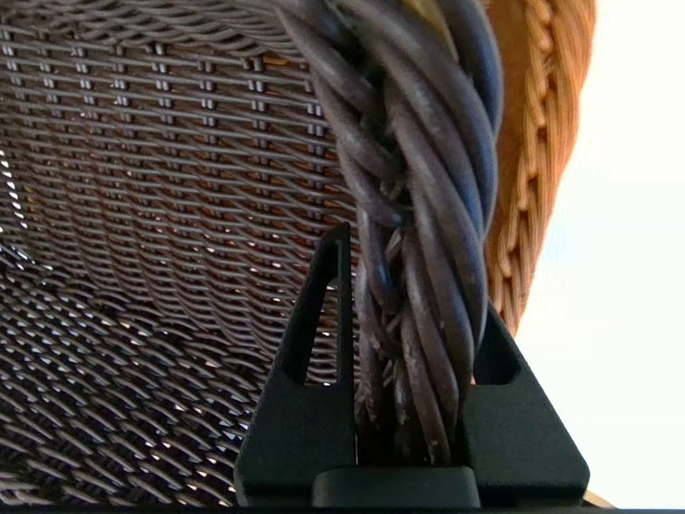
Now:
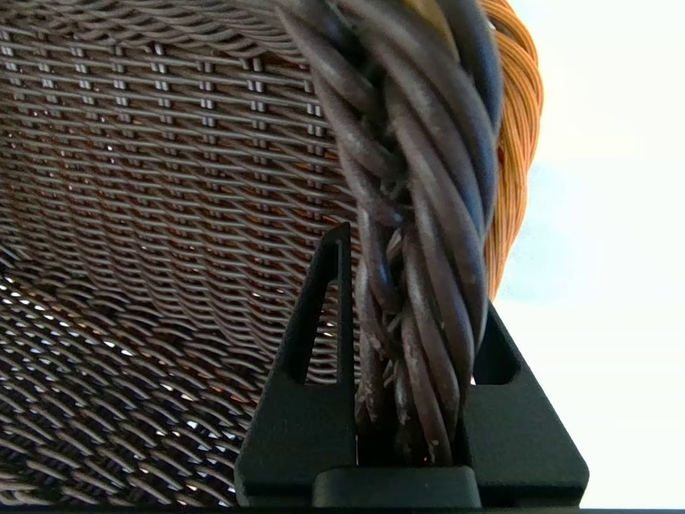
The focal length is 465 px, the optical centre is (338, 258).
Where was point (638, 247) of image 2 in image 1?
[669, 199]
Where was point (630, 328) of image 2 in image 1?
[659, 283]
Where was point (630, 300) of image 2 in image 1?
[659, 254]
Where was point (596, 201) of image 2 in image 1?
[627, 154]
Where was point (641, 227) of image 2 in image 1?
[673, 179]
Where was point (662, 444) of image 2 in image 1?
out of view
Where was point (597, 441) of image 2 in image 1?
[622, 399]
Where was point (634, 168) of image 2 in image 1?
[667, 118]
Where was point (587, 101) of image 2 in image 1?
[622, 51]
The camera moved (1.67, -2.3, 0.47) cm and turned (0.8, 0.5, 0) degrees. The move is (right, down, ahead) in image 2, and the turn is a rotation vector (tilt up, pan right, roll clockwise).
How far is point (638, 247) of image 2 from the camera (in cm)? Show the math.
Same point in image 1: (669, 199)
Lens distortion: small
With the camera's turn undone = (669, 199) rotated by (-0.8, -0.5, 0) degrees = (662, 206)
Disparity in y = 206 − 247 = -41 px
Pixels from centre = 206 − 258 = -52 px
Depth = (focal length × move down − pixels from centre × move ahead) ÷ disparity = (465 × (-2.3) − (-52) × 0.47) ÷ (-41) = (-1069.5 − (-24.44)) ÷ (-41) = -1045.06 ÷ (-41) = 25.5 cm
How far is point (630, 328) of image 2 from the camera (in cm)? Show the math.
Same point in image 1: (659, 283)
Lens distortion: small
With the camera's turn undone = (659, 283) rotated by (-0.8, -0.5, 0) degrees = (653, 289)
Disparity in y = 289 − 328 = -39 px
Pixels from centre = 289 − 258 = 31 px
Depth = (focal length × move down − pixels from centre × move ahead) ÷ disparity = (465 × (-2.3) − 31 × 0.47) ÷ (-39) = (-1069.5 − 14.57) ÷ (-39) = -1084.07 ÷ (-39) = 27.8 cm
